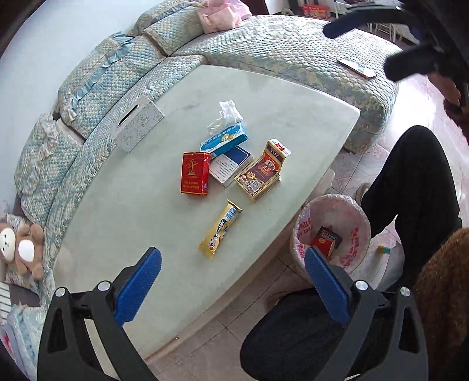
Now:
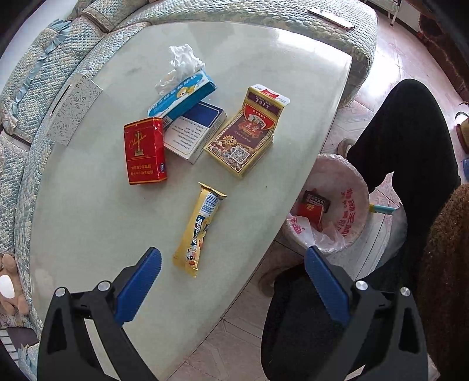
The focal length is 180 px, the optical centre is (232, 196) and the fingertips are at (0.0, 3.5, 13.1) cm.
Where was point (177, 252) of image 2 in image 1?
[203, 240]
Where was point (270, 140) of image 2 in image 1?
[277, 178]
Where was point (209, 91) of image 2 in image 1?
[242, 140]
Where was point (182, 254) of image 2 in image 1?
[206, 242]
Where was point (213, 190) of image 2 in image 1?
[235, 205]
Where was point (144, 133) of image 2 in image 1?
[197, 161]
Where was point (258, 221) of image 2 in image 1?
[262, 230]
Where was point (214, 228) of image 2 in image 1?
[231, 230]
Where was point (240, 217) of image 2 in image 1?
[250, 226]
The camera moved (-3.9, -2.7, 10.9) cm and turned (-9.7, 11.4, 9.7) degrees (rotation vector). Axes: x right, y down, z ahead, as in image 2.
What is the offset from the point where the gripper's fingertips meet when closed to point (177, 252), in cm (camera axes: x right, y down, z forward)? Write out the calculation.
Match in image 1: (203, 240)
Lens distortion: small
Without the rotation = (203, 240) rotated by (9.7, -11.4, -9.7) degrees = (172, 217)
Shift in y = 217 - 252 = -35 px
Pixels from centre = 217 - 196 = 21 px
Depth = (focal length * move down - pixels from centre * move ahead) / shift = (180 * (-2.7) - 21 * 10.9) / (-35) = (-486 - 228.9) / (-35) = -714.9 / (-35) = 20.4 cm
Right of the camera ≈ -6.6 cm
Down from the camera ≈ 6.7 cm
Offset = (right, down, depth) - fingertips = (-6.6, 6.7, 20.4) - (0.0, 3.5, 13.1) = (-6.6, 3.2, 7.3) cm
If I closed now, would that point be between the fingertips? no
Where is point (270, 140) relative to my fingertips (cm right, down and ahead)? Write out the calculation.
Match in image 1: (277, 178)
Lens distortion: small
Without the rotation = (277, 178) rotated by (9.7, -11.4, -9.7) degrees = (235, 143)
Shift in x = 235 - 270 = -35 px
Pixels from centre = 235 - 232 = 3 px
Depth = (focal length * move right - pixels from centre * move ahead) / shift = (180 * (-3.9) - 3 * 10.9) / (-35) = (-702 - 32.7) / (-35) = -734.7 / (-35) = 21.0 cm
Right of the camera ≈ 4.8 cm
Down from the camera ≈ -7.0 cm
Offset = (right, down, depth) - fingertips = (4.8, -7.0, 21.0) - (0.0, 3.5, 13.1) = (4.8, -10.5, 7.9) cm
If I closed now, would that point be between the fingertips? no
